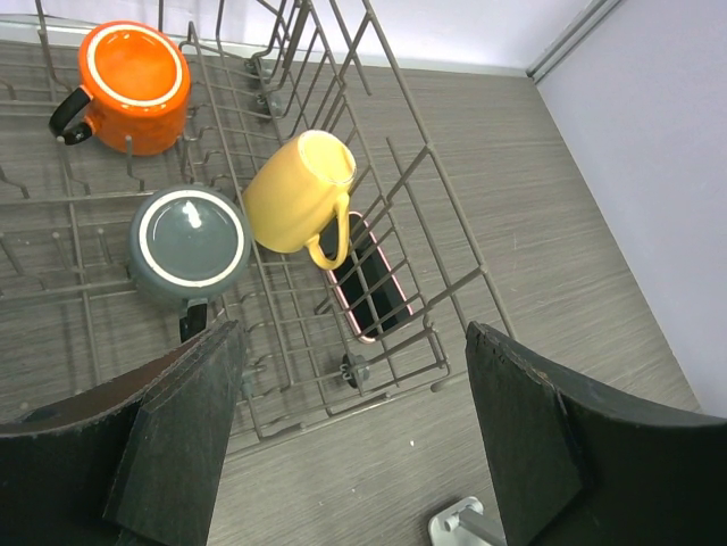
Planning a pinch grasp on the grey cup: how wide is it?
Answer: To fit around the grey cup, the fingers should spread 0.080 m.
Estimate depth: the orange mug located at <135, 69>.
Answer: The range from the camera to the orange mug located at <135, 69> is 0.363 m.
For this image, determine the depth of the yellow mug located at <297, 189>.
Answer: The yellow mug located at <297, 189> is at a depth of 0.368 m.
